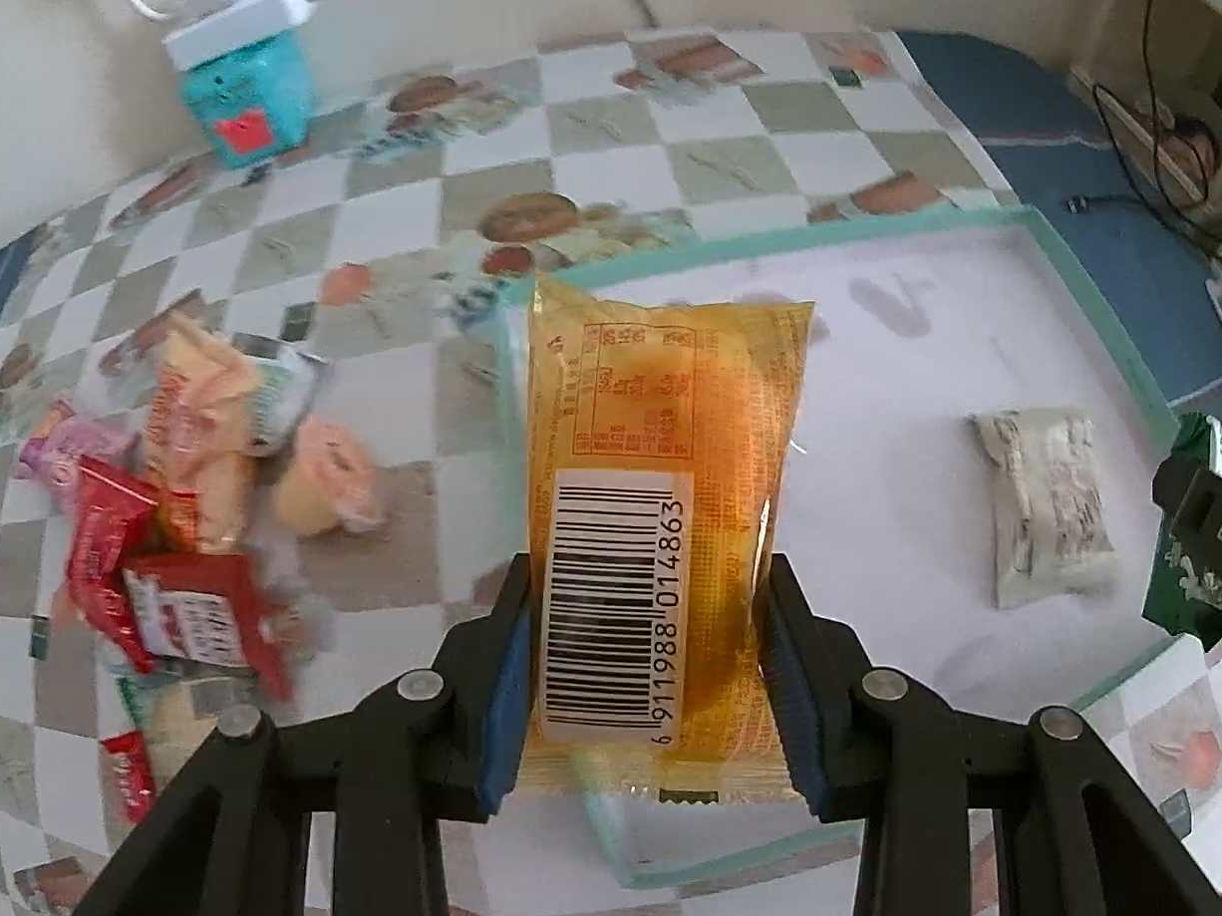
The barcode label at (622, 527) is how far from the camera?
0.099 metres
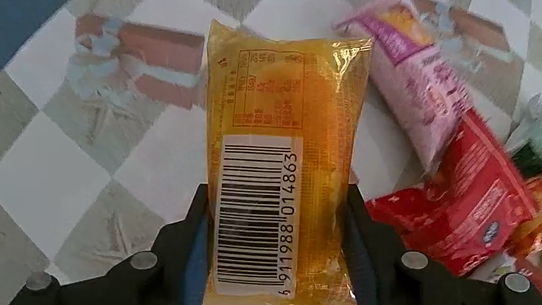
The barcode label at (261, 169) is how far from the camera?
0.100 metres
